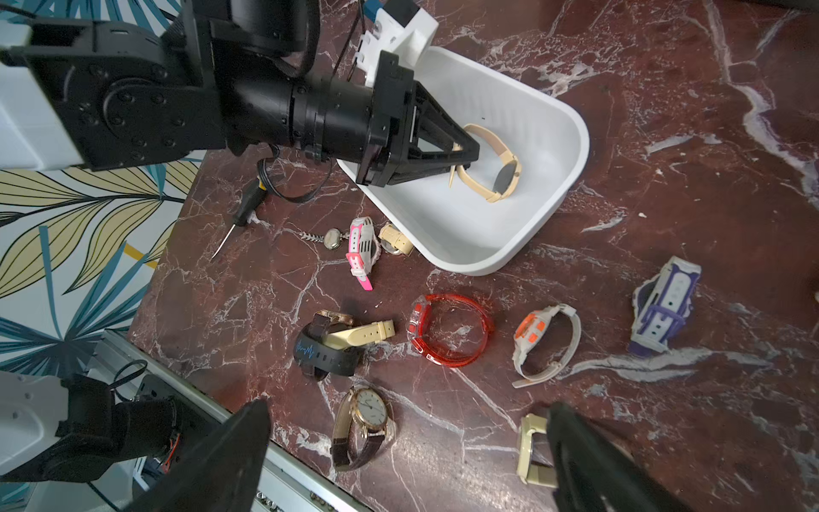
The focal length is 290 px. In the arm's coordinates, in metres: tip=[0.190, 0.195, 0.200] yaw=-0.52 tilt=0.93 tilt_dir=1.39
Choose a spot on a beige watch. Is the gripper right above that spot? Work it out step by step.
Beige watch: pixel (499, 177)
Going straight down, the gripper lands at: (491, 395)
Error right in the image ~ 0.034 m
Error up in the image ~ 0.191 m
Image right, in the arm's axes = (cos(yaw), sin(yaw)) = (cos(-0.52), sin(-0.52)) = (0.868, -0.497)
Image up, in the arm's axes = (-sin(yaw), cos(yaw)) = (0.497, 0.868)
Move = error right * image right + error up * image up = 0.034 * (0.868, -0.497) + 0.191 * (0.497, 0.868) = (0.124, 0.149) m
Target = tip + move = (0.190, 0.195) + (0.124, 0.149) = (0.314, 0.344) m
Length of the move = sqrt(0.124**2 + 0.149**2) = 0.194 m
Lined up (within 0.02 m)? 0.194 >= 0.02, so no
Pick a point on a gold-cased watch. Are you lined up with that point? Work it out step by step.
Gold-cased watch: pixel (365, 420)
Going straight down, the gripper lands at: (491, 395)
Error right in the image ~ -0.108 m
Error up in the image ~ -0.021 m
Image right, in the arm's axes = (cos(yaw), sin(yaw)) = (cos(-0.52), sin(-0.52)) = (0.868, -0.497)
Image up, in the arm's axes = (-sin(yaw), cos(yaw)) = (0.497, 0.868)
Move = error right * image right + error up * image up = -0.108 * (0.868, -0.497) + (-0.021) * (0.497, 0.868) = (-0.104, 0.035) m
Target = tip + move = (0.190, 0.195) + (-0.104, 0.035) = (0.086, 0.230) m
Length of the move = sqrt((-0.104)**2 + 0.035**2) = 0.110 m
Lined up (within 0.02 m)? 0.110 >= 0.02, so no
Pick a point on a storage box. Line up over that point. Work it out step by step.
Storage box: pixel (479, 231)
Going straight down, the gripper lands at: (491, 395)
Error right in the image ~ 0.005 m (measured in the arm's xy plane; from this camera angle, the point appears left of the landing spot)
Error up in the image ~ 0.146 m
Image right, in the arm's axes = (cos(yaw), sin(yaw)) = (cos(-0.52), sin(-0.52)) = (0.868, -0.497)
Image up, in the arm's axes = (-sin(yaw), cos(yaw)) = (0.497, 0.868)
Move = error right * image right + error up * image up = 0.005 * (0.868, -0.497) + 0.146 * (0.497, 0.868) = (0.077, 0.124) m
Target = tip + move = (0.190, 0.195) + (0.077, 0.124) = (0.267, 0.319) m
Length of the move = sqrt(0.077**2 + 0.124**2) = 0.146 m
Lined up before the move (within 0.02 m)? 0.146 >= 0.02, so no
